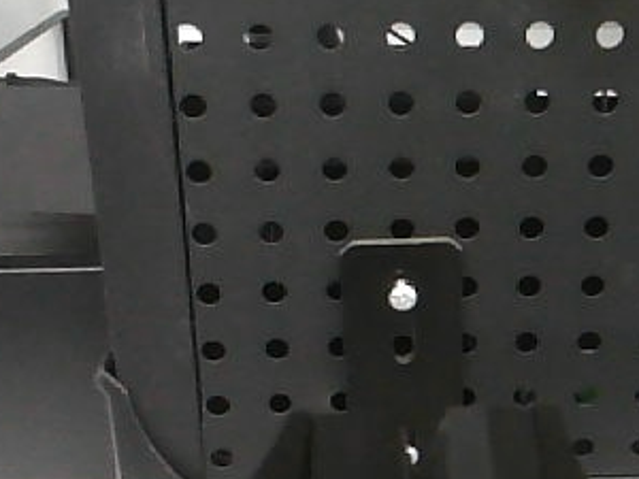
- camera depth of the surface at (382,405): 0.27 metres.
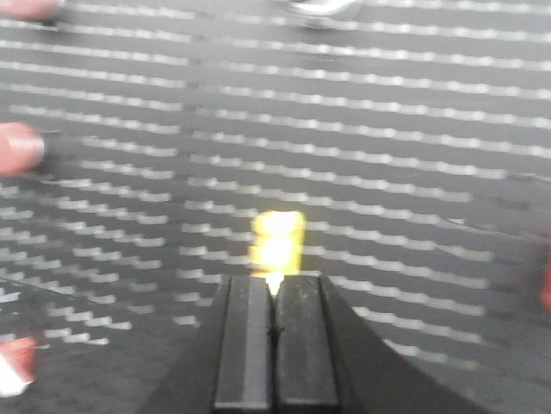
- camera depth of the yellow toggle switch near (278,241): 0.27 metres.
